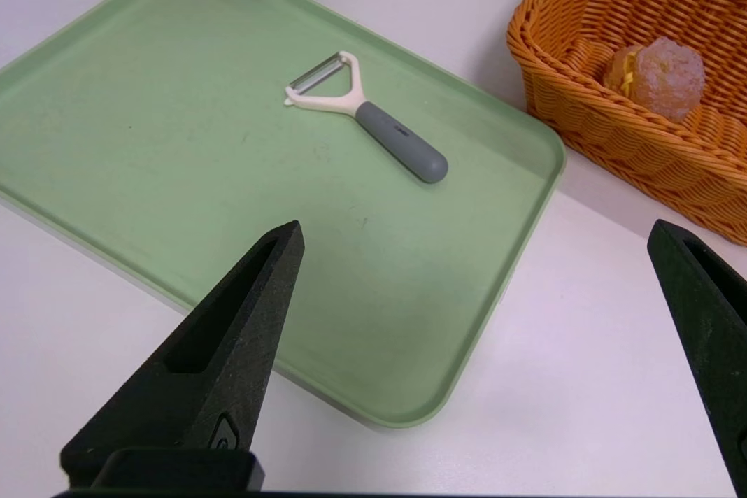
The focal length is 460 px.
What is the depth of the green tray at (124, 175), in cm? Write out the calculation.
Actual size ≈ 38.5 cm
Edge pixels: (34, 47), (501, 297)
Size in pixels = √((501 − 34)² + (297 − 47)²) = 530 px
Depth = focal length × actual size / size in pixels = 460 × 38.5 / 530 = 33.4 cm
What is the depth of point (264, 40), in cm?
37.9
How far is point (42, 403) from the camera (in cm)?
24.9
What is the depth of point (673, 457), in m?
0.290
